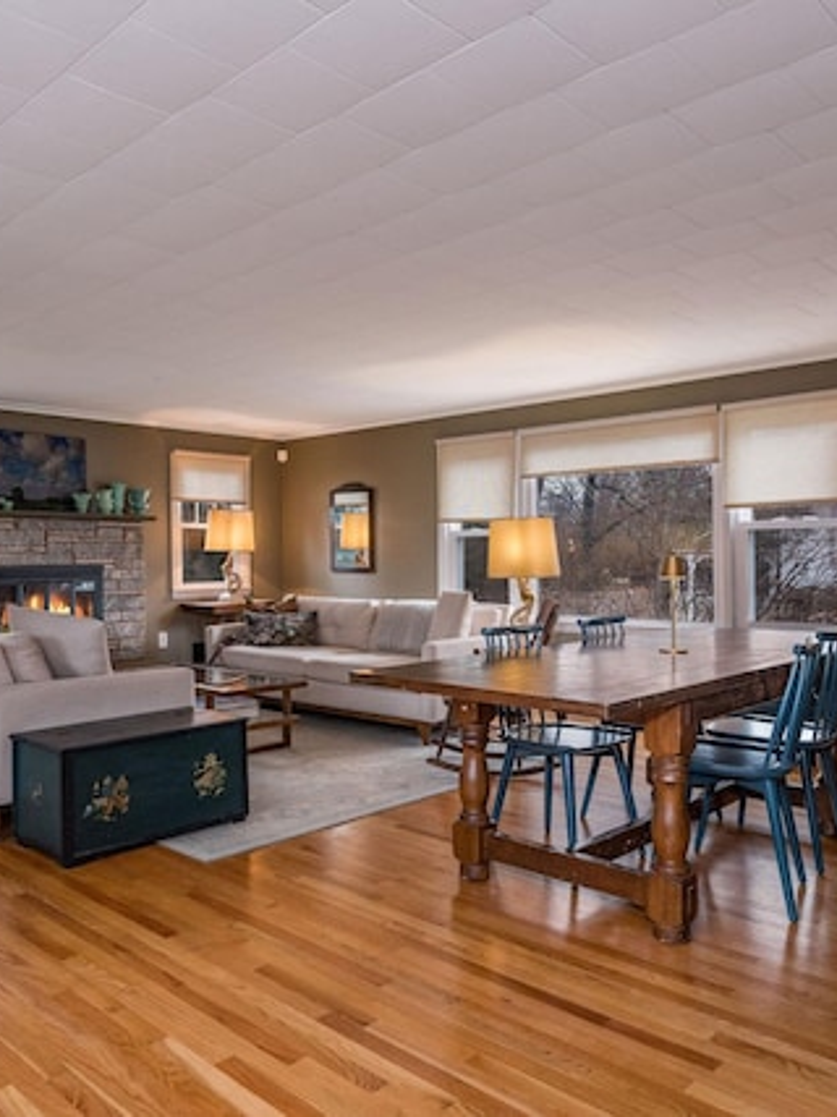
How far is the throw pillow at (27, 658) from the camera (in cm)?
402.7
